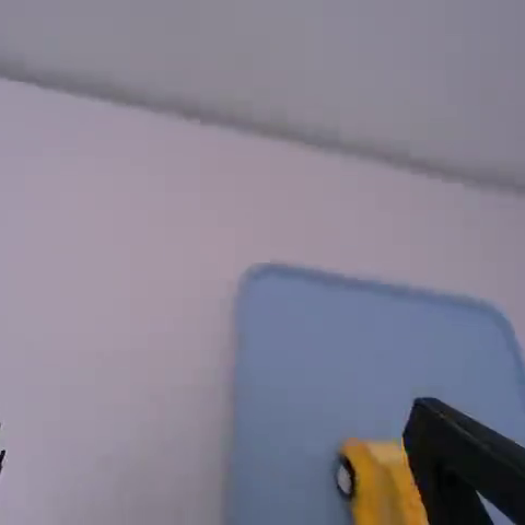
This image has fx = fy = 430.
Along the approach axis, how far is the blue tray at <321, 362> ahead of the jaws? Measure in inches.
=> About 8.4 in along the axis.
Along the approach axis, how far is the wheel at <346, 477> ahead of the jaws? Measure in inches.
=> About 5.2 in along the axis.
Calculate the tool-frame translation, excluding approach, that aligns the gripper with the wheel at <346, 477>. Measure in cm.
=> It's 9.9 cm right and 18.7 cm down.
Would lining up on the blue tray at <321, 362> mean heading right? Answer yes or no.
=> Yes.
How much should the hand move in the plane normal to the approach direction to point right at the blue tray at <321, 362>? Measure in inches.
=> Go 3.8 in right and 5.9 in down.
